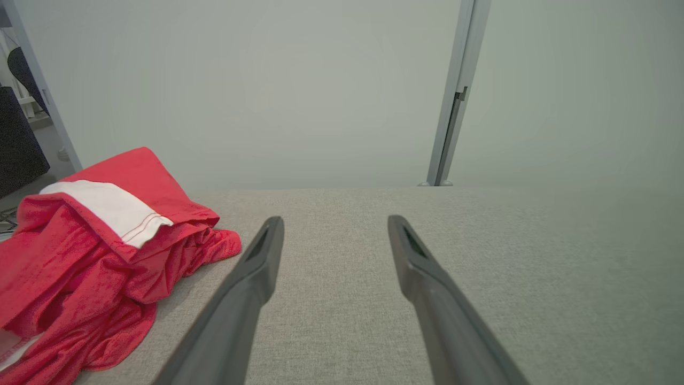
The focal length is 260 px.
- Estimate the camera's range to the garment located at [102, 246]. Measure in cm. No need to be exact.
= 20
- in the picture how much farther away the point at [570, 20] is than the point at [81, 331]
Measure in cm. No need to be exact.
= 41
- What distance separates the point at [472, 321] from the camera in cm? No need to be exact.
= 6
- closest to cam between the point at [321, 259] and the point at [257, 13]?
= point at [321, 259]
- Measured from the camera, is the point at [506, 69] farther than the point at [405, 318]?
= Yes
